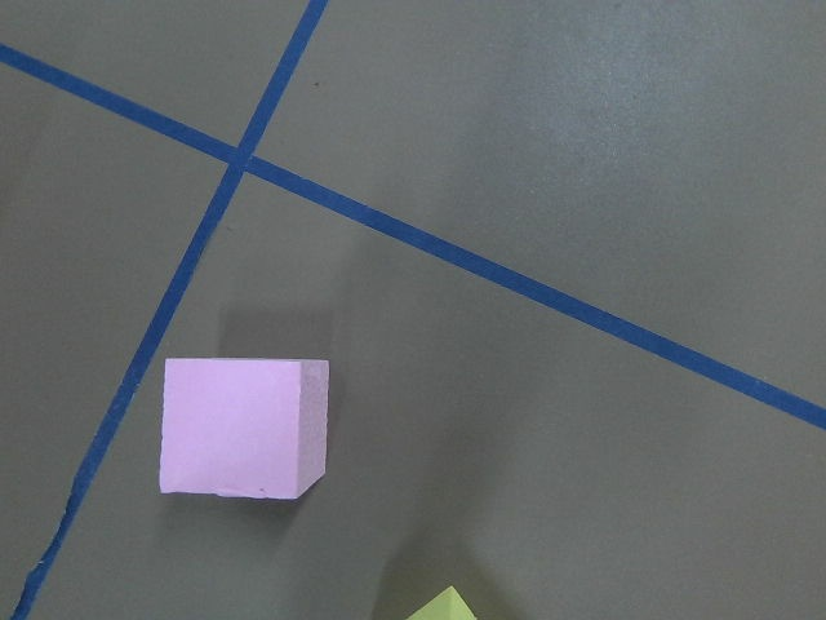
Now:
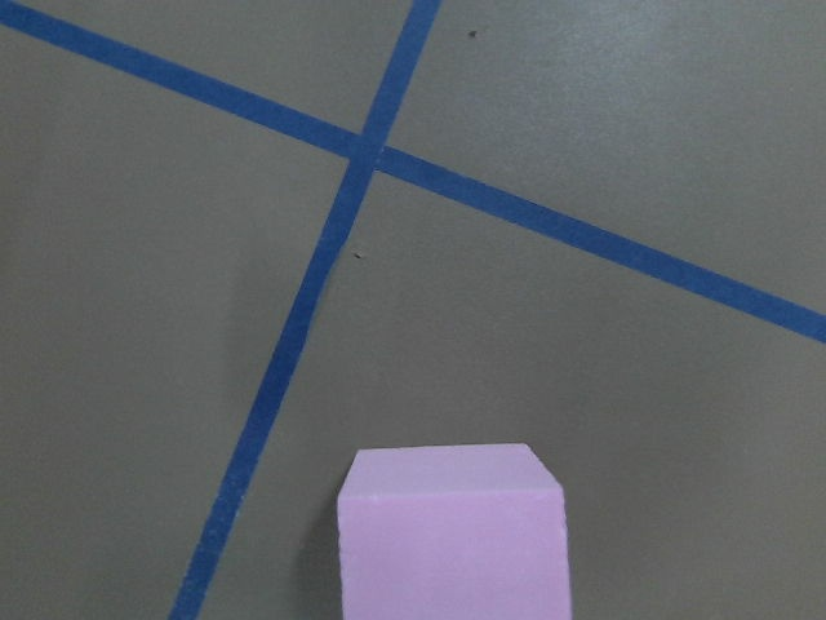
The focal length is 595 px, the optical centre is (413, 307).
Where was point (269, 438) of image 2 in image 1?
[158, 346]
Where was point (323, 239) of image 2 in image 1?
[206, 215]
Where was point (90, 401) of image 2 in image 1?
[46, 314]
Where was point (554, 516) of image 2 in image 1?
[294, 378]
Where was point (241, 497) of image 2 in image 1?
[137, 385]
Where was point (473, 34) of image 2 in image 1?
[316, 84]
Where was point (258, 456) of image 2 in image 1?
[151, 358]
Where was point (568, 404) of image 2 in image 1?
[361, 336]
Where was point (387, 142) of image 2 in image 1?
[254, 153]
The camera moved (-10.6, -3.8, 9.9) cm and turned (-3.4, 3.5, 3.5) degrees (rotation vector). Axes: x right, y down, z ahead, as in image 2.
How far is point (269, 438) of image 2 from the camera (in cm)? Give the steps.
Match in image 1: (158, 346)
Lens distortion: small
Without the rotation = (158, 346) rotated by (3.4, -3.5, -3.5) degrees = (116, 328)
Disparity in x = 116 - 269 = -153 px
Pixels from centre = 116 - 413 = -297 px
Depth = (focal length * move right - pixels from centre * move ahead) / disparity = (595 * (-10.6) - (-297) * 9.9) / (-153) = (-6307 - (-2940.3)) / (-153) = -3366.7 / (-153) = 22.0 cm
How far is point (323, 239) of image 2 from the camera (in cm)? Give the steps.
Match in image 1: (206, 215)
Lens distortion: small
Without the rotation = (206, 215) rotated by (3.4, -3.5, -3.5) degrees = (155, 190)
Disparity in x = 155 - 323 = -168 px
Pixels from centre = 155 - 413 = -258 px
Depth = (focal length * move right - pixels from centre * move ahead) / disparity = (595 * (-10.6) - (-258) * 9.9) / (-168) = (-6307 - (-2554.2)) / (-168) = -3752.8 / (-168) = 22.3 cm
